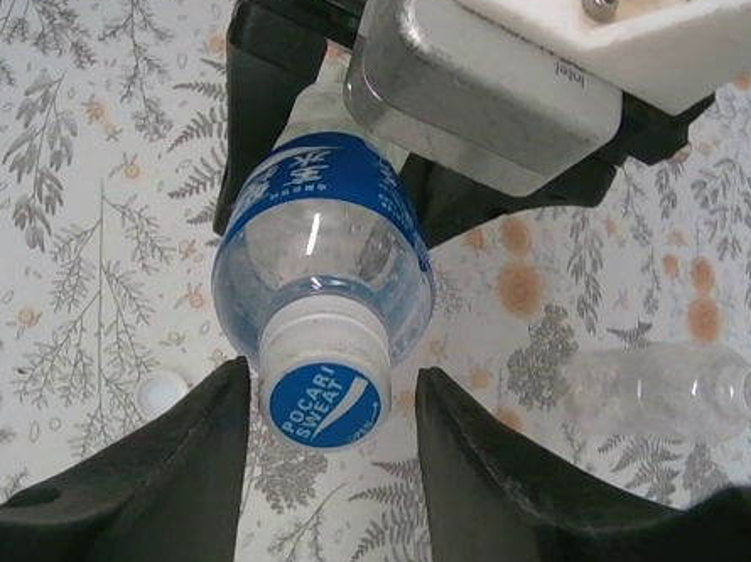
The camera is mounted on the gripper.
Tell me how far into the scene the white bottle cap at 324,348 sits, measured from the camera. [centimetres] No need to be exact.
14 cm.
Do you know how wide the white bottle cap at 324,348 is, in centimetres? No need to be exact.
3 cm.
